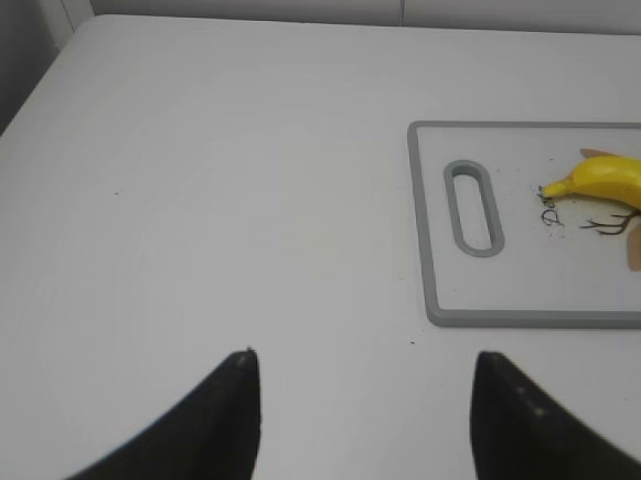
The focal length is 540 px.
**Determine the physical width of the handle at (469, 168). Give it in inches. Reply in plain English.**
The span of the handle at (469, 168) from edge to edge is 1.6in.

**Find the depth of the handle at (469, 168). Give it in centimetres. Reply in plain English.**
Looking through the camera, the handle at (469, 168) is about 48.8cm away.

